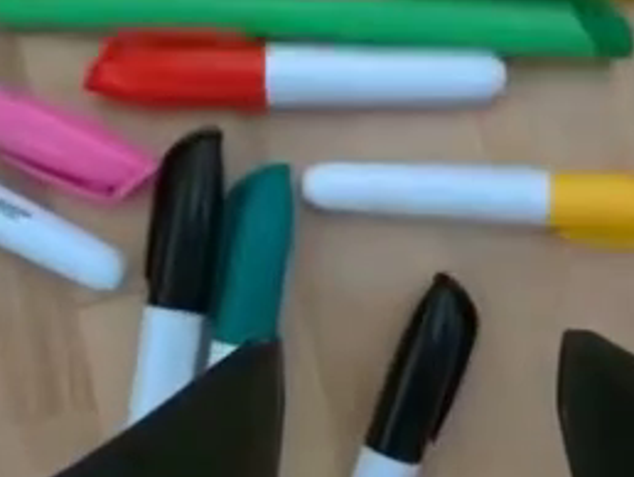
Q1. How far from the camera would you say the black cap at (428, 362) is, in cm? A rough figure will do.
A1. ~16 centimetres

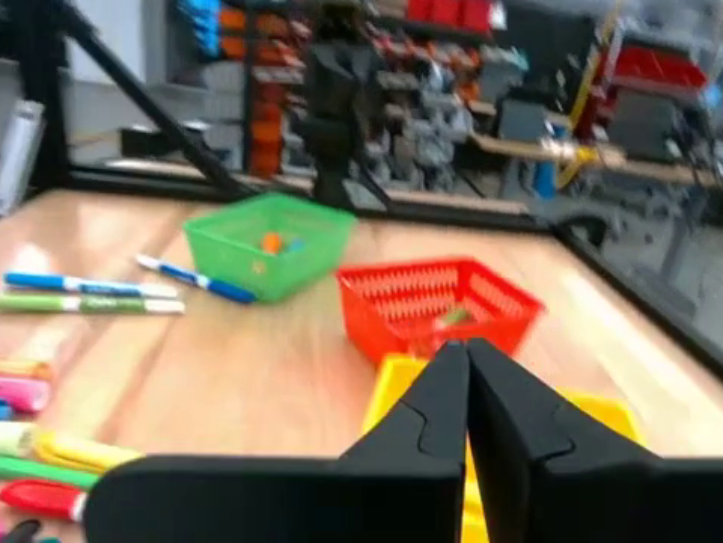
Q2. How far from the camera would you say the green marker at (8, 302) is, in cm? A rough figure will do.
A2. ~37 centimetres

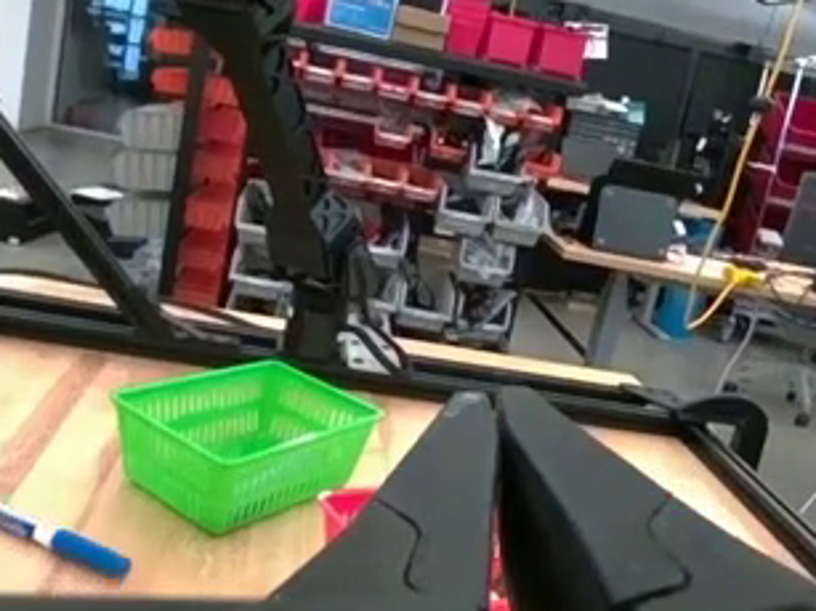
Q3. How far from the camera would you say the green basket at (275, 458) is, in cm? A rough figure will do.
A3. ~51 centimetres

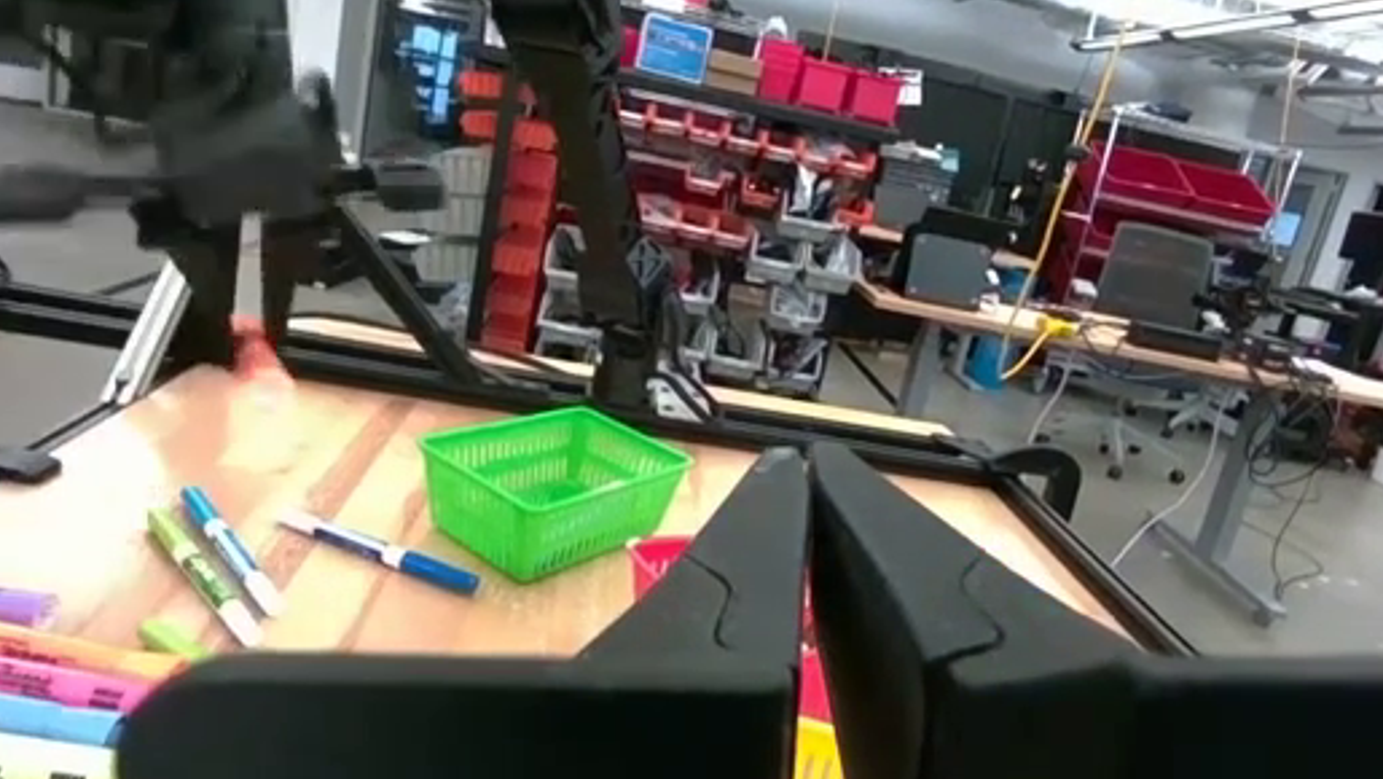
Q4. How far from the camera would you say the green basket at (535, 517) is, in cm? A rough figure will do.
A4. ~49 centimetres

